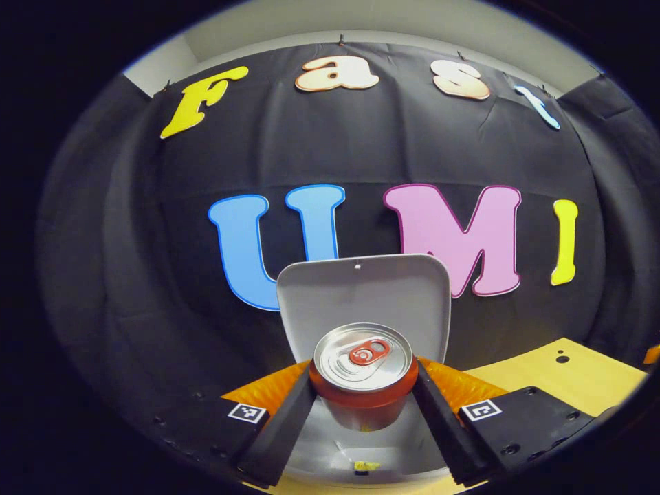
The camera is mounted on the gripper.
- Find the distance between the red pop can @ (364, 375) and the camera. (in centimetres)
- Around 9.6 cm
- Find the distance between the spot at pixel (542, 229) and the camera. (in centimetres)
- Around 38.4 cm
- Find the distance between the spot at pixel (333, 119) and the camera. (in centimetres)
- Around 43.9 cm
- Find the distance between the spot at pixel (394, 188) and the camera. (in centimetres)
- Around 43.9 cm
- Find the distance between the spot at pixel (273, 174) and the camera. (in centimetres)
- Around 47.1 cm
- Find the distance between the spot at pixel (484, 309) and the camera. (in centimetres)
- Around 44.6 cm
